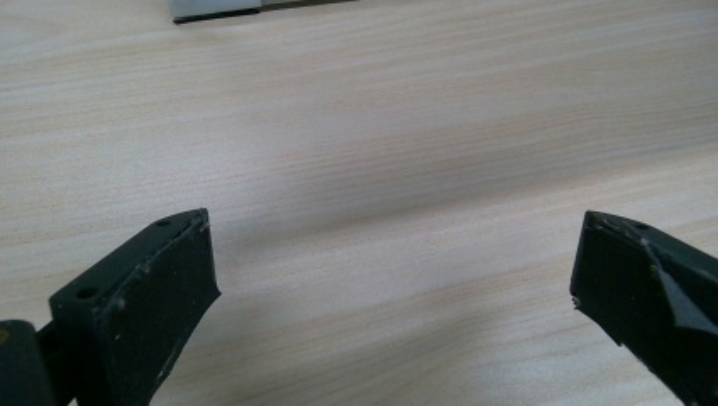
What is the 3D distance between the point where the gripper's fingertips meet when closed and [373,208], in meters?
0.02

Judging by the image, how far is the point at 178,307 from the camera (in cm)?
7.8

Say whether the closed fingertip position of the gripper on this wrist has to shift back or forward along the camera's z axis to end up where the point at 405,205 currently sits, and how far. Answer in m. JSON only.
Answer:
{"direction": "forward", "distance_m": 0.021}

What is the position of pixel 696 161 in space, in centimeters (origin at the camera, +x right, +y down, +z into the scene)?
(14.1, -1.7, 15.2)

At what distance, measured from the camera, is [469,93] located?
15.7 centimetres

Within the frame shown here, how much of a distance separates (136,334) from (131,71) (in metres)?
0.12

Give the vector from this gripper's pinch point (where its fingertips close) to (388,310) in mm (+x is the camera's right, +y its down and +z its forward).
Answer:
(0, 27, 6)

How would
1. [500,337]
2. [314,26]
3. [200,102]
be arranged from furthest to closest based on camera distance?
[314,26], [200,102], [500,337]

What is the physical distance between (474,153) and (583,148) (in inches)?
1.88

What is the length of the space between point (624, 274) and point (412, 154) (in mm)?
83

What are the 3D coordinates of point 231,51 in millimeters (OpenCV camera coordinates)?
(-54, -64, 153)

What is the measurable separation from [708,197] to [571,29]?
0.313 feet

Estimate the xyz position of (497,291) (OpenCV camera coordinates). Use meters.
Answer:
(0.047, 0.030, 0.125)

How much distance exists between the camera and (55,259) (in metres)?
0.12

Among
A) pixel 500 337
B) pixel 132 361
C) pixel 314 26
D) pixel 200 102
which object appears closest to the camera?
pixel 132 361

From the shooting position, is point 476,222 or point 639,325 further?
point 476,222

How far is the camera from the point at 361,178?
13.7 centimetres

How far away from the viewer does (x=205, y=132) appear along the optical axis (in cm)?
13.8

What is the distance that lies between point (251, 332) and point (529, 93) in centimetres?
14.7

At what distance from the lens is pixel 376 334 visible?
0.382ft

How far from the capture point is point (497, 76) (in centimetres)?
16.2

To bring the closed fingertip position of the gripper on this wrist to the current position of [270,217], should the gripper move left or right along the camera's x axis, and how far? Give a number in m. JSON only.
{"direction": "left", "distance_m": 0.041}

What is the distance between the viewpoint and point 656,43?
0.18 metres

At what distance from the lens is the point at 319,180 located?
0.14 m

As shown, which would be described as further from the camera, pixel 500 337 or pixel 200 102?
pixel 200 102

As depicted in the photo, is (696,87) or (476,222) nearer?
(476,222)

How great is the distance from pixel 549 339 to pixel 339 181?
0.292 feet
